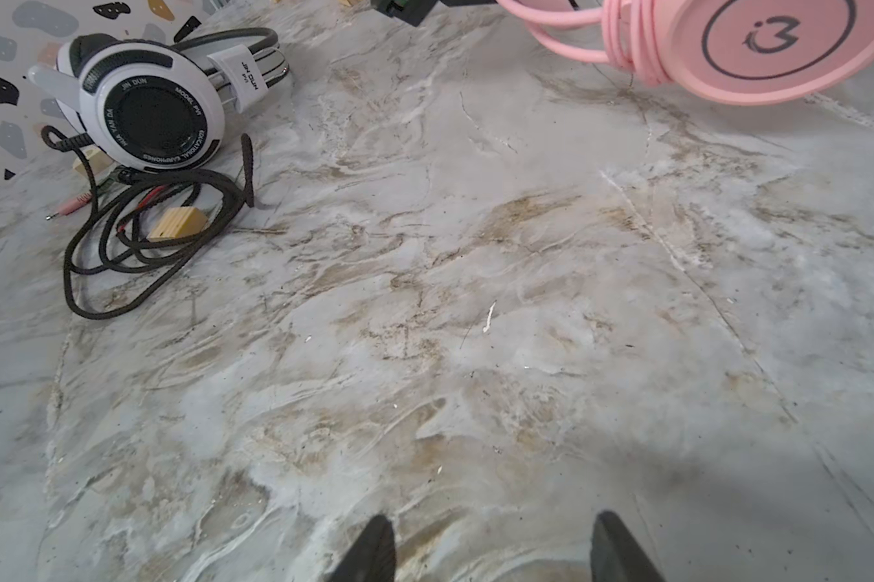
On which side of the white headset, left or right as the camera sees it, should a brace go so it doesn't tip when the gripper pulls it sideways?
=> right
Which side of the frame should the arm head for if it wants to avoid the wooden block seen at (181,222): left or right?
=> right
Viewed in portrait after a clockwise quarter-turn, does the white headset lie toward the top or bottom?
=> top
